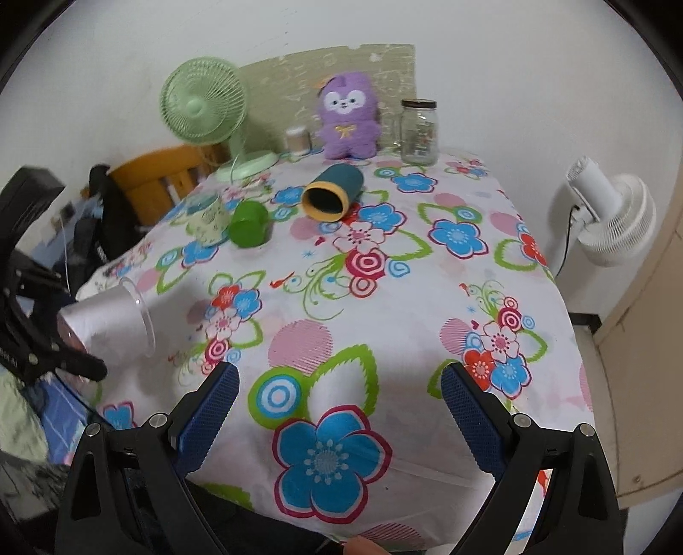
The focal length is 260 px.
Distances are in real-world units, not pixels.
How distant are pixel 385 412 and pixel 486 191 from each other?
41.3 centimetres

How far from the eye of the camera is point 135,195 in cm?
77.1

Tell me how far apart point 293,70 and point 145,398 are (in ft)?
2.37

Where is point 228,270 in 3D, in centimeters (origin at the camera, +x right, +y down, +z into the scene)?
(-14.2, -2.8, 31.6)

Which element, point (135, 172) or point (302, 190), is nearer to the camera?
point (302, 190)

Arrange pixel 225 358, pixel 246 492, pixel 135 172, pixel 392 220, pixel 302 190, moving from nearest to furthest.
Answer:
pixel 246 492, pixel 225 358, pixel 392 220, pixel 302 190, pixel 135 172

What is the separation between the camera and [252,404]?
19.3cm

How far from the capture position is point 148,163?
660mm

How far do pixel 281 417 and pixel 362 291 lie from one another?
14.3 cm

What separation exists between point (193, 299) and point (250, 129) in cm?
57.1

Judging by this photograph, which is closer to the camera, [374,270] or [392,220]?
[374,270]

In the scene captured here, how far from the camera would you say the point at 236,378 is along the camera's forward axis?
0.354 ft

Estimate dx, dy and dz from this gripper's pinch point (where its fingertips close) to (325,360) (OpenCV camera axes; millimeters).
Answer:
(-13, 21, 86)

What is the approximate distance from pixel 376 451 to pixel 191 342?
0.21 metres

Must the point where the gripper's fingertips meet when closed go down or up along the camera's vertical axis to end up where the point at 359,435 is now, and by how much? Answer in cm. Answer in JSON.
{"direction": "down", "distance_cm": 6.7}

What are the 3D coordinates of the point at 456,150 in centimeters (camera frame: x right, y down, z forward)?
(30.1, -36.5, 55.6)

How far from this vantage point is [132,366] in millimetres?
225

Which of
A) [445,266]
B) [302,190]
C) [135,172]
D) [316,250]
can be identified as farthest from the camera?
[135,172]

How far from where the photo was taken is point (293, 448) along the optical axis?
0.17 meters

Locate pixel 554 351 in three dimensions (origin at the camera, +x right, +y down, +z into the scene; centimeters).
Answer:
(20.4, 5.7, 18.2)

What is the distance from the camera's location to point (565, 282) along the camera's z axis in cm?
77.8

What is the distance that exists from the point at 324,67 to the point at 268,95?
0.17 meters

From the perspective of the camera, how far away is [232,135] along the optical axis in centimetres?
52.2

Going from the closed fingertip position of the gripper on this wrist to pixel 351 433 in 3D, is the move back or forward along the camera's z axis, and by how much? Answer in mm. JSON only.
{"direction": "forward", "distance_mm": 41}

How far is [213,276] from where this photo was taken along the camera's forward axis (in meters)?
0.31

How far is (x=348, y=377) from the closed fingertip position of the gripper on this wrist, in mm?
80

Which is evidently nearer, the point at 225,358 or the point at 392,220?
the point at 225,358
